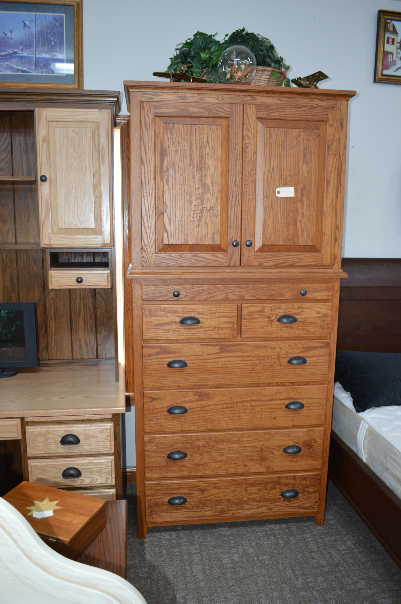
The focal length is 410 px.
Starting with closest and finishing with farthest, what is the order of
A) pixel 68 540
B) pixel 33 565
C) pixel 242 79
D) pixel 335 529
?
pixel 33 565 → pixel 68 540 → pixel 242 79 → pixel 335 529

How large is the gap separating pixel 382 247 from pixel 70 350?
1949 mm

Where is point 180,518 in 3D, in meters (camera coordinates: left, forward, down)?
(0.10, 1.97, 1.04)

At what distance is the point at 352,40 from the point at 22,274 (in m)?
2.22

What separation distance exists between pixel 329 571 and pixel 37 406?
58.2 inches

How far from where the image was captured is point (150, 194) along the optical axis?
173cm

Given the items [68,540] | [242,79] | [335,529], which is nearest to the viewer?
[68,540]

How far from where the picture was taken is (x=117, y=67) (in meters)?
2.09

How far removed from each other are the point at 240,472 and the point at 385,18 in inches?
99.6

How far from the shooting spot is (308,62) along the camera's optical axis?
7.34 ft

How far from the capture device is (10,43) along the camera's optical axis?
6.66 feet

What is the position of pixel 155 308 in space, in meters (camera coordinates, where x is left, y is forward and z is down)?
(0.20, 1.79, 0.03)

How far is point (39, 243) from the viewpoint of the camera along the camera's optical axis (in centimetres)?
198

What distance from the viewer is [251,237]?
5.93 feet

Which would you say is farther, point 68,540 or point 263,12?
point 263,12

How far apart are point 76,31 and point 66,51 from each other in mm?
109

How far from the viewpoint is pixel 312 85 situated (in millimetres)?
1839

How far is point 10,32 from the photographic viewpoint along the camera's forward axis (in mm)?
2025

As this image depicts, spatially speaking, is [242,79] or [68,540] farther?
[242,79]

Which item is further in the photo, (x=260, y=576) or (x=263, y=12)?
(x=263, y=12)

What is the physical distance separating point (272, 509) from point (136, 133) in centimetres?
186

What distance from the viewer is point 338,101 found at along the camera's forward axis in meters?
1.78

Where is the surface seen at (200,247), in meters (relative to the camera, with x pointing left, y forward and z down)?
(0.00, 1.80, -0.24)
